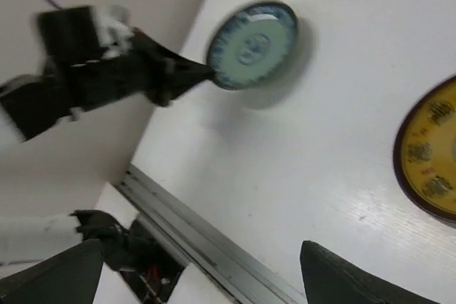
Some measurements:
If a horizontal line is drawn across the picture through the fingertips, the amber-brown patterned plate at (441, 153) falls above it.
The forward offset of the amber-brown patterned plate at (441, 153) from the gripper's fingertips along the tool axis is 16.9 centimeters.
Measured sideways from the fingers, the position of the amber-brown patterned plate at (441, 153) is 22.2 centimeters right.
